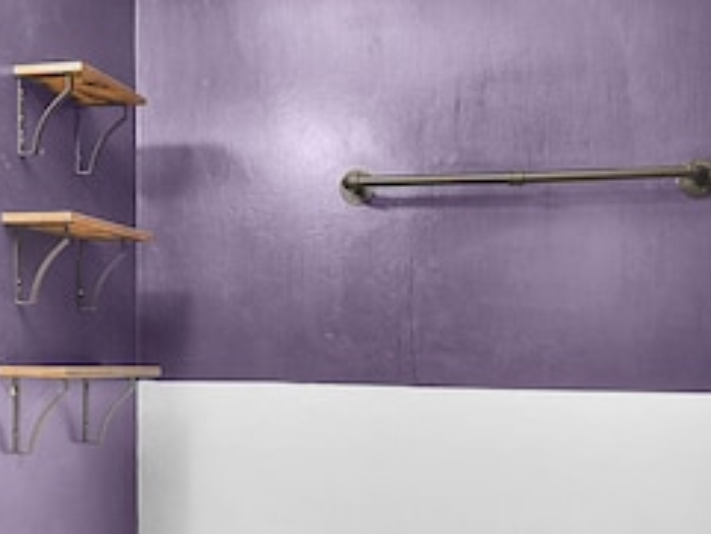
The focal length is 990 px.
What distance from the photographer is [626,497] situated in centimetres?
220

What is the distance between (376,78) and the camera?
241 centimetres

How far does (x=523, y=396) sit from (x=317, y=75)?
90cm

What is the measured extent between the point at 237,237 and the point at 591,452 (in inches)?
38.5

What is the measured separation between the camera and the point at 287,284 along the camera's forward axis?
7.90 ft

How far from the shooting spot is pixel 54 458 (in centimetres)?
207

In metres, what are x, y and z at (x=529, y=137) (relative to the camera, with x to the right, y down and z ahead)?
(0.39, -0.29, 2.32)

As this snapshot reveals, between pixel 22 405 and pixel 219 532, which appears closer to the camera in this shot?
pixel 22 405

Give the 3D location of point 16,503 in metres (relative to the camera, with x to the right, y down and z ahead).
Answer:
(-0.68, 0.47, 1.93)

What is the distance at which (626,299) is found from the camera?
224cm

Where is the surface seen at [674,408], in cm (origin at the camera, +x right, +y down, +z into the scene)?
(69, 31, 220)

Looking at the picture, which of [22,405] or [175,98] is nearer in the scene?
[22,405]

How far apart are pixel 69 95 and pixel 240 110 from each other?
0.49 meters

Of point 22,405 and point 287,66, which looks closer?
point 22,405

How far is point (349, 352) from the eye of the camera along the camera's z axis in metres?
2.37

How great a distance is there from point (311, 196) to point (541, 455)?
0.81m

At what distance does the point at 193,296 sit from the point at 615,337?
1.01 metres

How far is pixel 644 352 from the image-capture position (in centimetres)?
223

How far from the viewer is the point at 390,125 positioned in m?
2.39

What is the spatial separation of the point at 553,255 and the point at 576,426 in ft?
1.28

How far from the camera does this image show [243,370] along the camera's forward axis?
7.94 ft
